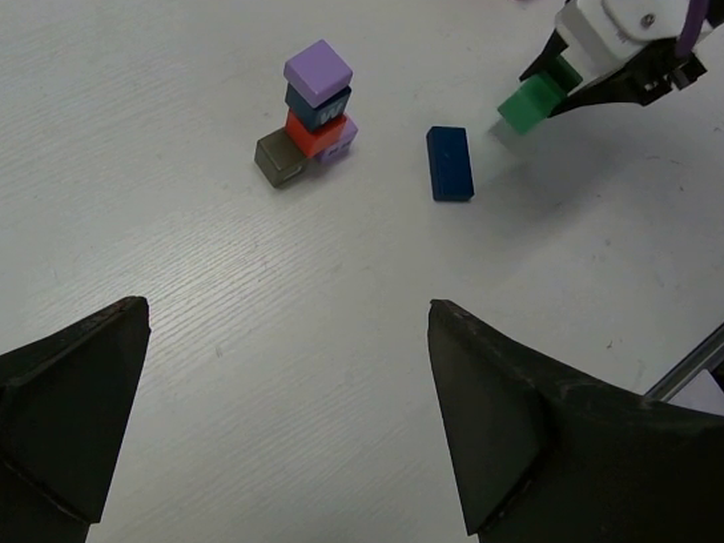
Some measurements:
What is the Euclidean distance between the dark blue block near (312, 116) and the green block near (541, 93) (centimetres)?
19.1 centimetres
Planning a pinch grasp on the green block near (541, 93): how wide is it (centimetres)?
2.9 centimetres
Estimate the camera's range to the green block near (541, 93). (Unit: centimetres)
39.6 centimetres
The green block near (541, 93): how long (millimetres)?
45 millimetres
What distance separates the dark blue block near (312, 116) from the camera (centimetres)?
33.0 centimetres
